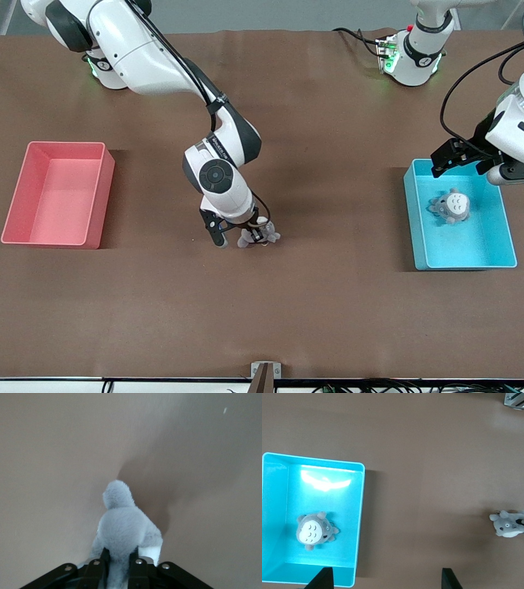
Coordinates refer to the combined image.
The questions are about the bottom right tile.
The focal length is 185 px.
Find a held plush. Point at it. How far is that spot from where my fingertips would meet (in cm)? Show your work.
Where the fingertips would meet: at (387, 578), depth ≈ 16.4 cm
Held plush: at (504, 524), depth ≈ 52.9 cm
Ahead = object depth − fingertip depth = 52.9 − 16.4 = 36.5 cm
Right of the fingertips ≈ 31.4 cm
Down from the fingertips ≈ -1.8 cm
Distance = √(ahead² + right² + down²) = √(36.5² + 31.4² + (-1.8)²) = 48.2 cm
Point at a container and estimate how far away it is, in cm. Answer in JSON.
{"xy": [276, 512], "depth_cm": 50.0}
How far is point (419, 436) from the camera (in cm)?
55.4
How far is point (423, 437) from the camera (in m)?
0.555
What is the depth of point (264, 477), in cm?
44.2
